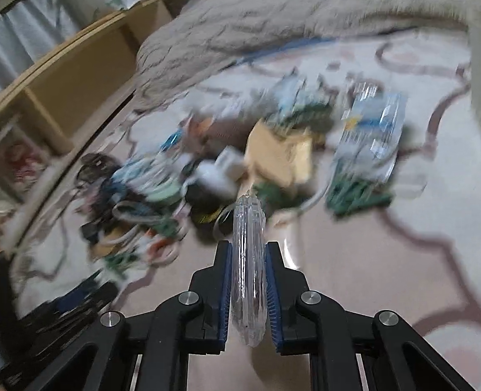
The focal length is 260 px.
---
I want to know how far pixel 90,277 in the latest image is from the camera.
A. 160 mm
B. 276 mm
B.
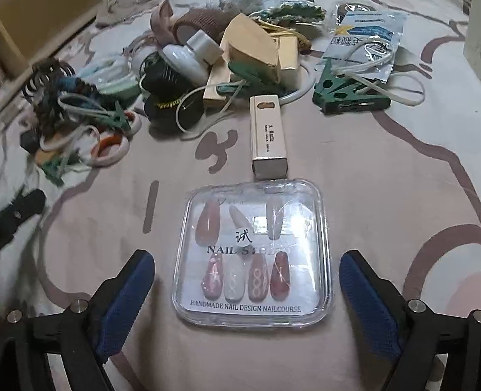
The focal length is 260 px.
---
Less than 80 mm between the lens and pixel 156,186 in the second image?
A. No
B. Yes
A.
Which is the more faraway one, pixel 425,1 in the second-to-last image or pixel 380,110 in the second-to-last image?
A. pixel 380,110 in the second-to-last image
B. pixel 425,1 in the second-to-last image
B.
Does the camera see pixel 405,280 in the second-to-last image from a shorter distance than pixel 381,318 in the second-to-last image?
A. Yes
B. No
B.
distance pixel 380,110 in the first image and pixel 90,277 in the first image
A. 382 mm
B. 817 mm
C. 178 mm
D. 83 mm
A.
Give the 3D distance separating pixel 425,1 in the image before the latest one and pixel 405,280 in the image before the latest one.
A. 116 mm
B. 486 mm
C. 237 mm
B.
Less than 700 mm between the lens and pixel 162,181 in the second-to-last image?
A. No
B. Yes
B.
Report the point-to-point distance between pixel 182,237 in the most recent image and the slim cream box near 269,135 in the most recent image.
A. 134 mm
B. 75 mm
B.
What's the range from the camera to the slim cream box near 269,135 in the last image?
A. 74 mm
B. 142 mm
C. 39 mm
B.
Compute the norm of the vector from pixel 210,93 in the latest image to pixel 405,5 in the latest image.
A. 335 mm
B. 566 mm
A.
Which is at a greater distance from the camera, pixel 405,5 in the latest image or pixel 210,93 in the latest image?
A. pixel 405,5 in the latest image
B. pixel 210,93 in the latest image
A.
